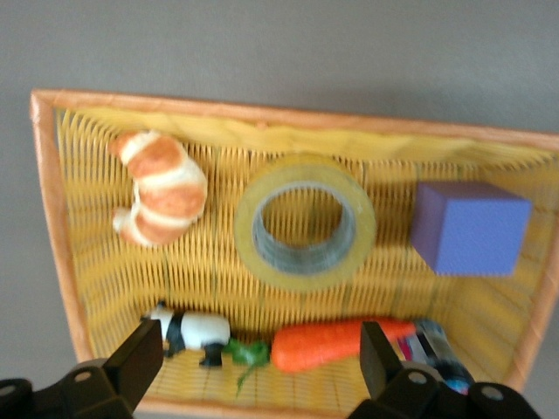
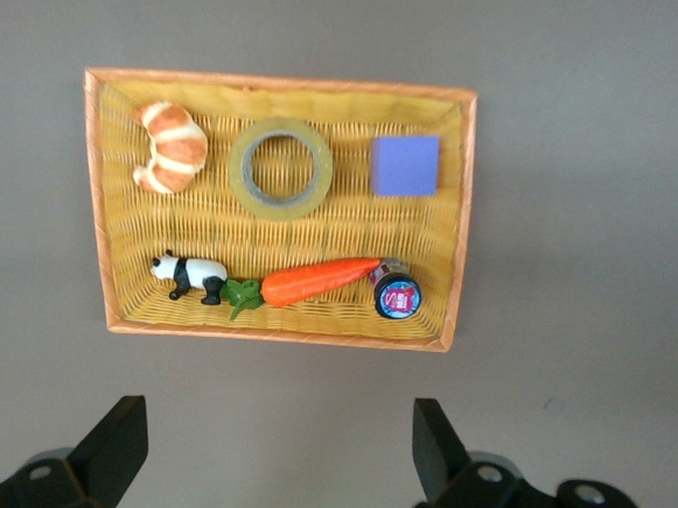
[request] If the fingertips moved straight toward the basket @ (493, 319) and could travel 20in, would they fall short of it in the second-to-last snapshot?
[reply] No
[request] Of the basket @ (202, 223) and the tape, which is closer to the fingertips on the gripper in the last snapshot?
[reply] tape
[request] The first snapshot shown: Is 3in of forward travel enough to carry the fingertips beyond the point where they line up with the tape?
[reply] No
